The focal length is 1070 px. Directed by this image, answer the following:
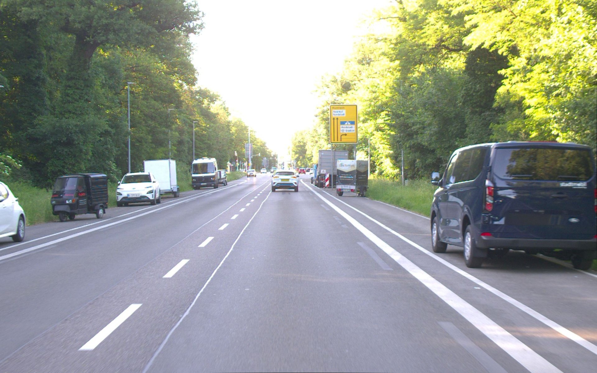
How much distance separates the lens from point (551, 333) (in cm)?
1028

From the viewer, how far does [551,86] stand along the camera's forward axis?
40.4 m

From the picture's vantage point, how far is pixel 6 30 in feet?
202

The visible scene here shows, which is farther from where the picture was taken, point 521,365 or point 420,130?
point 420,130

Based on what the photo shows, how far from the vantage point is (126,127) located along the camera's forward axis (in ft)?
257

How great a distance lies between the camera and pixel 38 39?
64.6m

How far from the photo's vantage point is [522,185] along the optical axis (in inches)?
626

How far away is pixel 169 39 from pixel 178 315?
5340 cm

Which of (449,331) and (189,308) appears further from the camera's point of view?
(189,308)

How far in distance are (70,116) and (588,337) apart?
56.0 meters

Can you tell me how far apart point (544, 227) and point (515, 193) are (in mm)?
654

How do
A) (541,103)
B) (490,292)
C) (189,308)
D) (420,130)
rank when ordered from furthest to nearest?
(420,130)
(541,103)
(490,292)
(189,308)

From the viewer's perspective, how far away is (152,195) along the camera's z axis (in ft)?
162

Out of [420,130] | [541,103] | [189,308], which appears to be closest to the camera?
[189,308]

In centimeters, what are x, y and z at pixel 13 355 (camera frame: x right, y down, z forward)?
(-236, 143, 891)

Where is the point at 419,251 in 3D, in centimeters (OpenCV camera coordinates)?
(236, 130, 2042)

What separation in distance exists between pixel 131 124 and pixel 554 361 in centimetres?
7134

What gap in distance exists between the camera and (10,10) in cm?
6435

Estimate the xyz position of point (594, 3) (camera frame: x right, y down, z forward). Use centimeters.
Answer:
(823, -493, 2945)

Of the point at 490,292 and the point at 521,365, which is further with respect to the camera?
the point at 490,292

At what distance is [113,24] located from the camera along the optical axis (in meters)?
57.5

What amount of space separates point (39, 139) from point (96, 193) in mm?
31608

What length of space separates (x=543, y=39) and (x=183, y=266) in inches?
907
